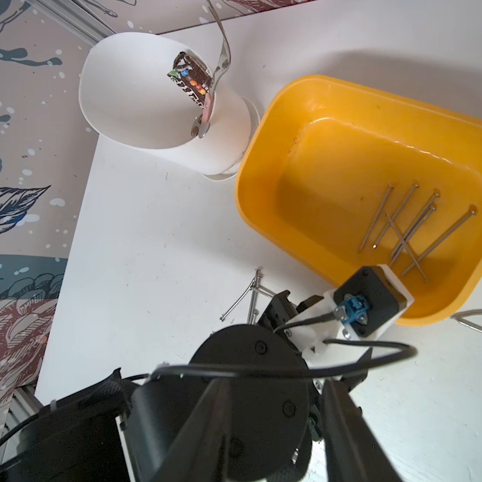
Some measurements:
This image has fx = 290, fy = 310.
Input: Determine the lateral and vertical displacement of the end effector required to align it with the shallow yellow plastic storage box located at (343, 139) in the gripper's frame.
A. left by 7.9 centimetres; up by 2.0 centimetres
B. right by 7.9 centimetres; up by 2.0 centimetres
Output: B.
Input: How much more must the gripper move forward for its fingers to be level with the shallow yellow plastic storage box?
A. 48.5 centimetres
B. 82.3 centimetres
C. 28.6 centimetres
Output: C.
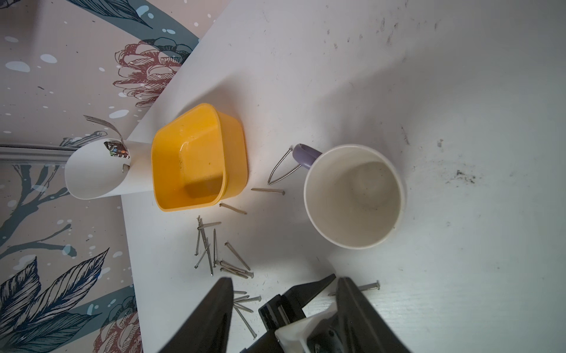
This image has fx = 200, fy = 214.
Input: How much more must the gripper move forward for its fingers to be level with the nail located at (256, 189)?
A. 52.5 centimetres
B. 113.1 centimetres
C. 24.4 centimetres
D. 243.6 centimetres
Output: C.
